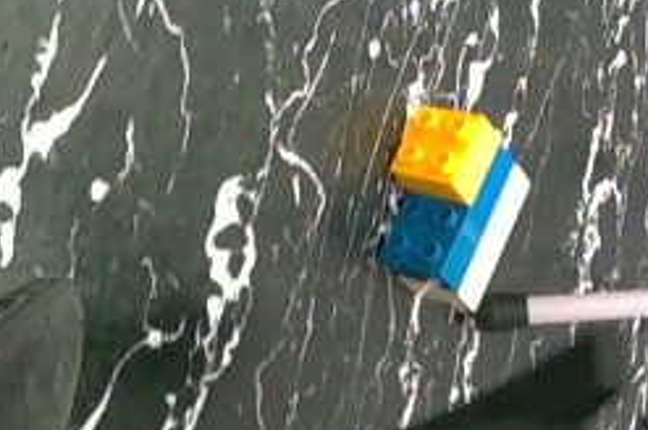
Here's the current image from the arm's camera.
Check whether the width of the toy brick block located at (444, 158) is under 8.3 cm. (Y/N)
Y
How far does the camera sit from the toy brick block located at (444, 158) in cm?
About 40.9 cm
